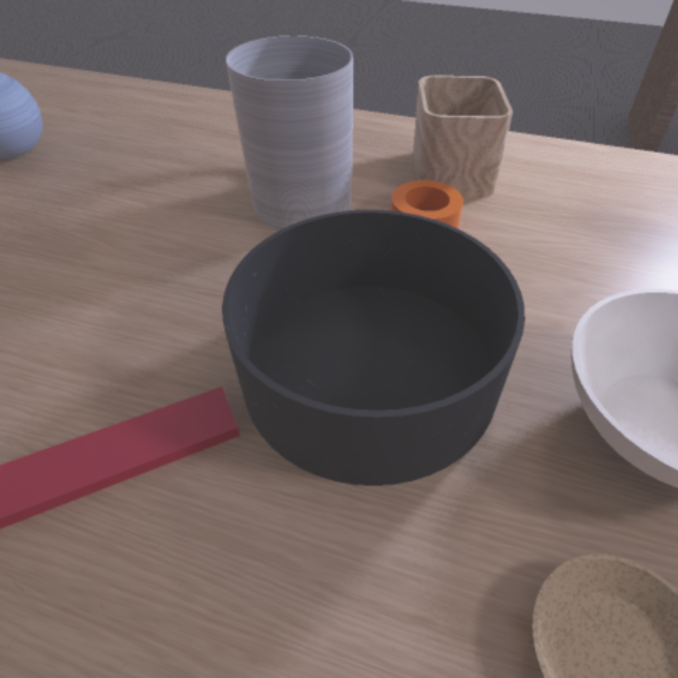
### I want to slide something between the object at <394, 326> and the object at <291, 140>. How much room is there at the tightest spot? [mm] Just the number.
63

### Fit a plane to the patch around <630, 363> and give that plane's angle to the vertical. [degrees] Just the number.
43

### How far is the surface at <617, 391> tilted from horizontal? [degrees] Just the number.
1

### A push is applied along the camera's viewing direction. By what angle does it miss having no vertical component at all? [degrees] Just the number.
47

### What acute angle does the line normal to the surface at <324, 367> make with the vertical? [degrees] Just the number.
0

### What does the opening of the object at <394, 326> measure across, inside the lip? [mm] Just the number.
133

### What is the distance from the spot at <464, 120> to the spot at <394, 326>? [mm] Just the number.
163

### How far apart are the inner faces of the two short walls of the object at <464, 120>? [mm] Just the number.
70

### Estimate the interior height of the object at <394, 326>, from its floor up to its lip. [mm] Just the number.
54

